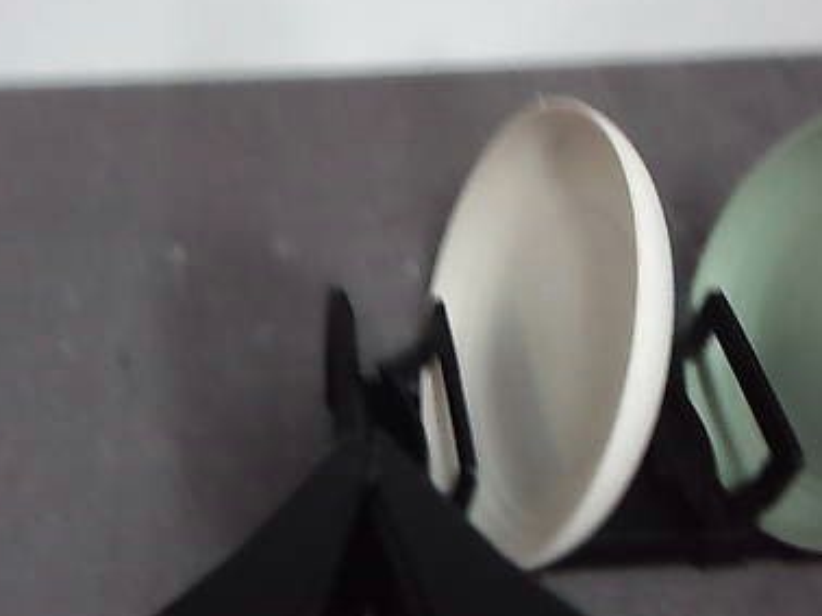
Sideways adjustment for the cream-white plate at pixel [557, 321]? (Unit: m) Digits only. Use signs: + is right. +0.086
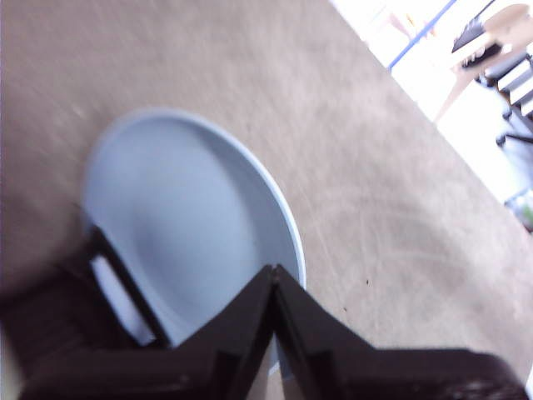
Sideways adjustment for the rack at pixel [50, 309]? (Unit: m) Digits only. Positive means right. -0.182
